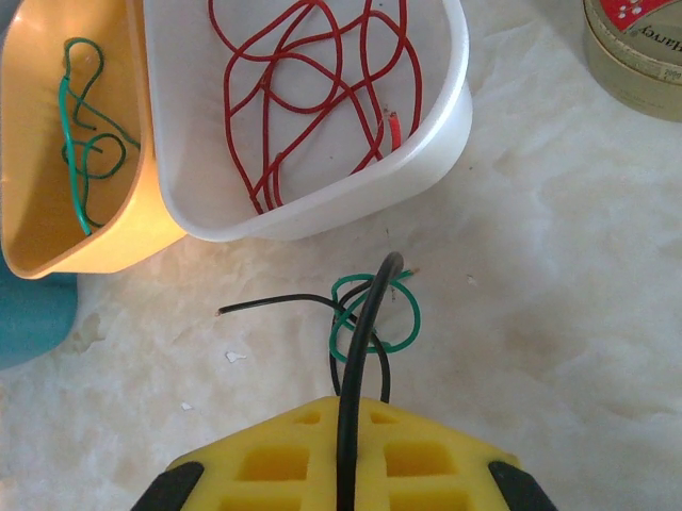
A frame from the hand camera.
(1) Find the distance between the red lid at (x=639, y=54) and the camera.
Solution: That's 14.4 cm.
(2) Find the distance between the spot at (x=139, y=466) and the camera.
Solution: That's 29.0 cm.
(3) Find the distance between the spot at (x=423, y=348) and the camera.
Solution: That's 20.5 cm.
(4) Find the distance between the spot at (x=452, y=162) and the camera.
Solution: That's 20.0 cm.
